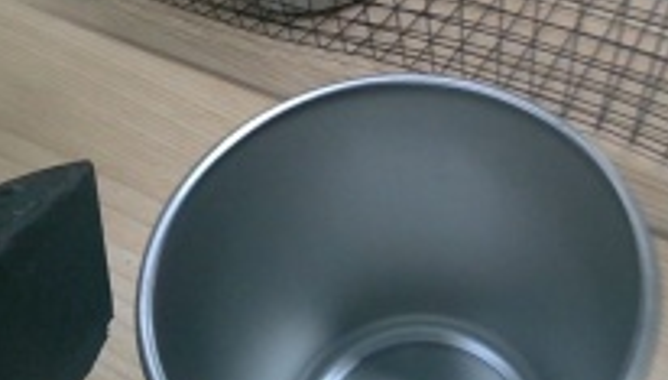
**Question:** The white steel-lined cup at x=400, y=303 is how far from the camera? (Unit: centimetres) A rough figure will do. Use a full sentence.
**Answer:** The white steel-lined cup at x=400, y=303 is at a depth of 18 centimetres.

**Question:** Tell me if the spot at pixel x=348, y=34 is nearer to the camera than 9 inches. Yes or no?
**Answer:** no

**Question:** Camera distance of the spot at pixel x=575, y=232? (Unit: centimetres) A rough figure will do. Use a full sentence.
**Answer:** From the viewpoint of this photo, the spot at pixel x=575, y=232 is 14 centimetres away.

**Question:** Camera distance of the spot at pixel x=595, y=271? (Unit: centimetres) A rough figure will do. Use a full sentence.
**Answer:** The z-distance from the camera to the spot at pixel x=595, y=271 is 13 centimetres.

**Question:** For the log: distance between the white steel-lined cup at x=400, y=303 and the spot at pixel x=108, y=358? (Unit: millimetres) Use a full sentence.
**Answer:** The distance of the white steel-lined cup at x=400, y=303 from the spot at pixel x=108, y=358 is about 105 millimetres.

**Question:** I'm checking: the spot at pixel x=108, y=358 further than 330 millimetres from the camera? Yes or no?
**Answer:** no

